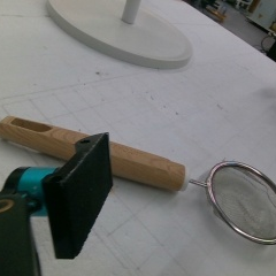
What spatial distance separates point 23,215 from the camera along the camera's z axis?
59 mm

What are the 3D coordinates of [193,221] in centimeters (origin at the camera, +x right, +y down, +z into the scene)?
(3.8, 5.6, 16.4)

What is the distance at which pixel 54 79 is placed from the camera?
0.227 metres

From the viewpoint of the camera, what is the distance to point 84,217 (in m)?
0.076

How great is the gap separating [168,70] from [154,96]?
0.074 meters

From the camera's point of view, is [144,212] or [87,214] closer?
[87,214]

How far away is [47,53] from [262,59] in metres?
0.499

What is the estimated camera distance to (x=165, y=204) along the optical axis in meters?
0.168

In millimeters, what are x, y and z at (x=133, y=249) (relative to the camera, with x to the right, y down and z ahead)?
(-2, 61, 139)

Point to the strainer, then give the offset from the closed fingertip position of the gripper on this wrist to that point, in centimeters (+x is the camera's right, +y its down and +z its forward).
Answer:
(249, 200), offset (6.6, 4.4, 8.4)

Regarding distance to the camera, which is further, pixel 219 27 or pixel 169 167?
pixel 219 27

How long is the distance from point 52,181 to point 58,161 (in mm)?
103

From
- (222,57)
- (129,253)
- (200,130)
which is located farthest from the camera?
(222,57)

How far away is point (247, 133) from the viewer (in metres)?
0.273

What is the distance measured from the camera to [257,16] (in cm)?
332.7

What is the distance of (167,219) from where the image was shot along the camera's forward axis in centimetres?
16.0

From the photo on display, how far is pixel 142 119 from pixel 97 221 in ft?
0.355

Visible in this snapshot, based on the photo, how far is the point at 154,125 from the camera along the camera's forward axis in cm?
22.7
